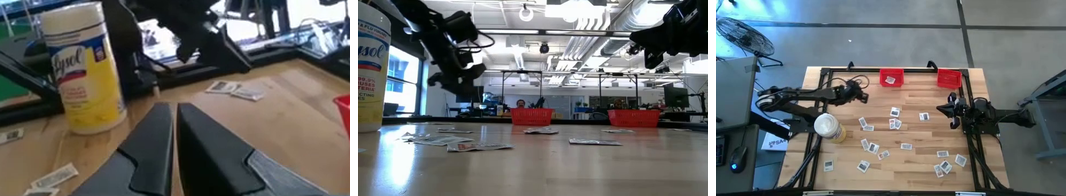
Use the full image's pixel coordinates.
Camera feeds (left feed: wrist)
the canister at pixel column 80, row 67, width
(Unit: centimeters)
10.1
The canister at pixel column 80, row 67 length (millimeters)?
213
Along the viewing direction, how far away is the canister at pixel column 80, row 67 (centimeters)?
59.1
